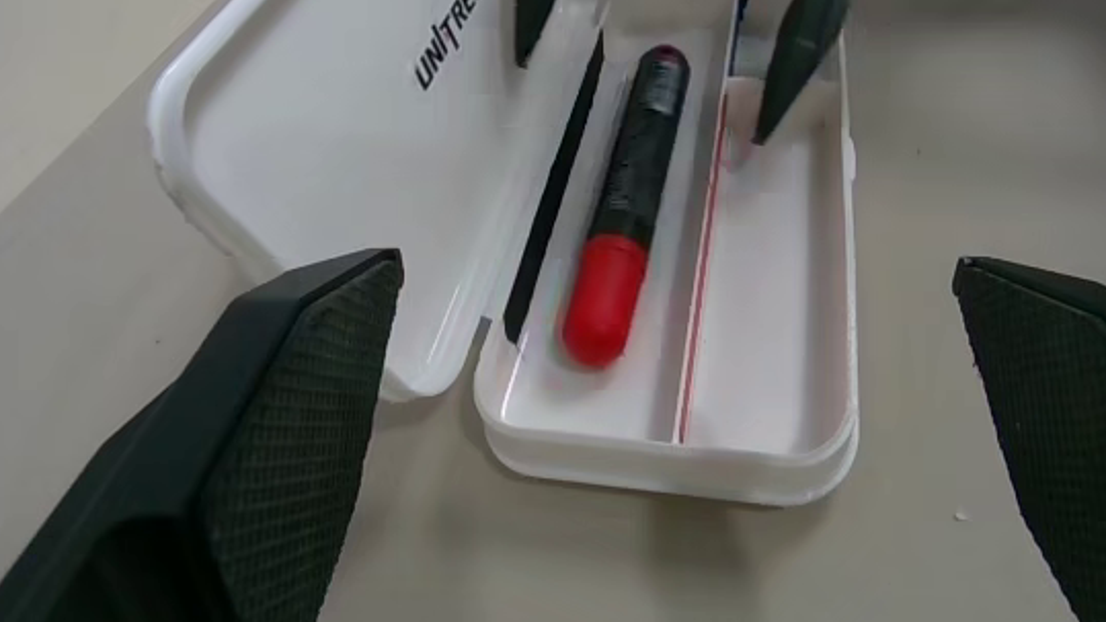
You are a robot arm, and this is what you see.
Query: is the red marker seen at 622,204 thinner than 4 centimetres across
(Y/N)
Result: Y
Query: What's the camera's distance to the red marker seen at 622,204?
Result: I'd say 229 millimetres.
